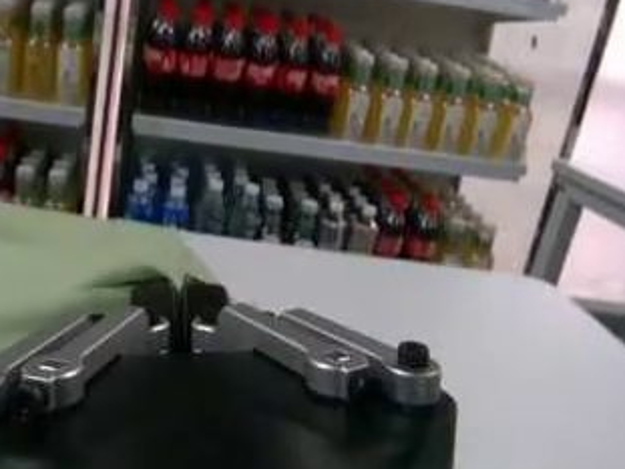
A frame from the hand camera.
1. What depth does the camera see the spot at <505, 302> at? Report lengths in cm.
63.0 cm
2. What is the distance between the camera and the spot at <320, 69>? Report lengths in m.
1.397 m
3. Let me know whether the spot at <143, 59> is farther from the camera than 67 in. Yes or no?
no
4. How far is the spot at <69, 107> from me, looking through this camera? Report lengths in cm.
128.1 cm
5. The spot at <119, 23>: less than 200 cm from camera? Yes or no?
yes
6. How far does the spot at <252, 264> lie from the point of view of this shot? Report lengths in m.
0.584 m
